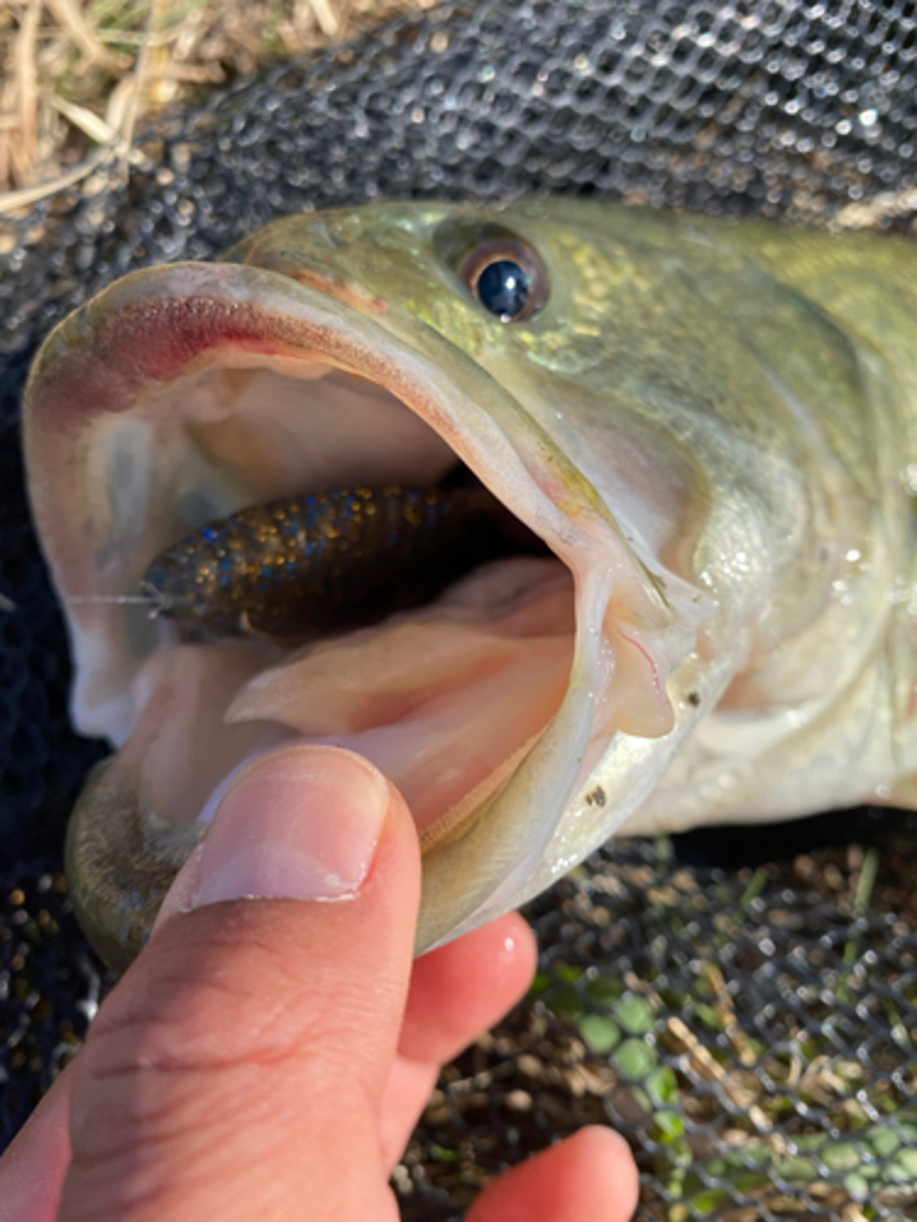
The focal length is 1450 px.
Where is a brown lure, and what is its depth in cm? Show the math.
Location: (324, 558)
Opposite edges: (147, 597), (514, 524)
Span in the image = √((514 - 147)² + (597 - 524)²) = 374 px
True span ≈ 5.2 cm
Depth = focal length · true span / span in the image = 1450 · 5.2 / 374 = 20.2 cm
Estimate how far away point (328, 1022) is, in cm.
15.7
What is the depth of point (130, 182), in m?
0.27
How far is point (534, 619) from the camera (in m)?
0.20
